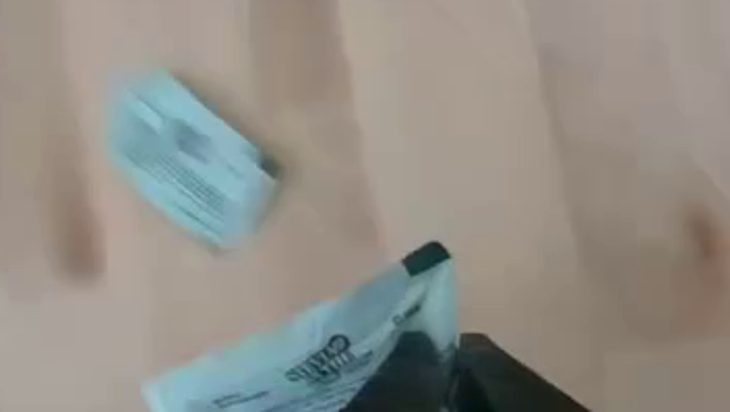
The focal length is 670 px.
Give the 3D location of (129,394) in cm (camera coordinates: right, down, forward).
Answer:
(-7.2, 5.8, 20.2)

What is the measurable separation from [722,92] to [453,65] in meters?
0.059

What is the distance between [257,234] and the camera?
0.185 m

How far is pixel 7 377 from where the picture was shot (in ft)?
0.735

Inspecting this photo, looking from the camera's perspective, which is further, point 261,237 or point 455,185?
point 261,237

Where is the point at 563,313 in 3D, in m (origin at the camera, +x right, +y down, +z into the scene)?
(0.045, 0.025, 0.151)

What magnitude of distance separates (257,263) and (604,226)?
0.091m

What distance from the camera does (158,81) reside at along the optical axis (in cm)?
19.5

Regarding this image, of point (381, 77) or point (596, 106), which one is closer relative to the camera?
point (596, 106)

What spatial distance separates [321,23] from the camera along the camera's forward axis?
0.589ft

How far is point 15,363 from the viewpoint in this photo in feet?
0.731

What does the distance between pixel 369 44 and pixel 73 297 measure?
12.3 cm

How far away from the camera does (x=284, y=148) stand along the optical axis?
183 mm

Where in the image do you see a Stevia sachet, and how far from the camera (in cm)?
[300, 377], 11.5 cm

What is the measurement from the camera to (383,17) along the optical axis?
172mm

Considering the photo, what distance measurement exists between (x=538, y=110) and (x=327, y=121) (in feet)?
0.179

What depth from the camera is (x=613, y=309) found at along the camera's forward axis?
147mm
